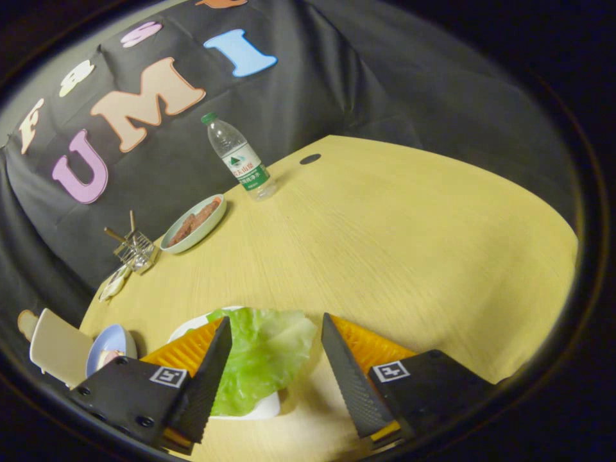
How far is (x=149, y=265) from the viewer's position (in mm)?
429

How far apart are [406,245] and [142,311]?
466 mm

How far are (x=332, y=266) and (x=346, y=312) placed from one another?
0.06 m

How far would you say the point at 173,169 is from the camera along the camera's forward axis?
612 millimetres

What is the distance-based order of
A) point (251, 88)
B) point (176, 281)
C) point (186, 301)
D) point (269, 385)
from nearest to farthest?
point (269, 385) < point (186, 301) < point (176, 281) < point (251, 88)

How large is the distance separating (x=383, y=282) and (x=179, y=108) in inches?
31.48

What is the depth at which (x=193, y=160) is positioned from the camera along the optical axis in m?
0.63

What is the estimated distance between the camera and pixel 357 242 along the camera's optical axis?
22.8 cm

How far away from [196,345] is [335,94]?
33.67 inches

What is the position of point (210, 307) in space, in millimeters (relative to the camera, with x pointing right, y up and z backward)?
(-126, -117, -239)

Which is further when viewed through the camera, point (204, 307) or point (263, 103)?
point (263, 103)

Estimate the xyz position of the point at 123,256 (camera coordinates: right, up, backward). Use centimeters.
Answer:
(-48.8, -7.5, -39.9)

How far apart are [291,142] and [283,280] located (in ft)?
1.99

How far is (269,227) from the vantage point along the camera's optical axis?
0.34m

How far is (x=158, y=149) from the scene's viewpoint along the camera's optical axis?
21.63 inches

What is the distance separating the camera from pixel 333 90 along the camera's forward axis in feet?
1.98

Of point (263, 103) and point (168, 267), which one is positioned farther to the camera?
point (263, 103)

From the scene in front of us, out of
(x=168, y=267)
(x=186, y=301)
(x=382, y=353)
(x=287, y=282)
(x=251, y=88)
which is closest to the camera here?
(x=382, y=353)

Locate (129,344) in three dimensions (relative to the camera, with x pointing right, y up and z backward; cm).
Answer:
(-25.7, -19.4, -17.9)

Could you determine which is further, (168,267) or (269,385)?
(168,267)

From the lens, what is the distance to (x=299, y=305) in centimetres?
19.2

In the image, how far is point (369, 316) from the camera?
0.500 feet

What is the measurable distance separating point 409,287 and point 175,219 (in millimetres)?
817
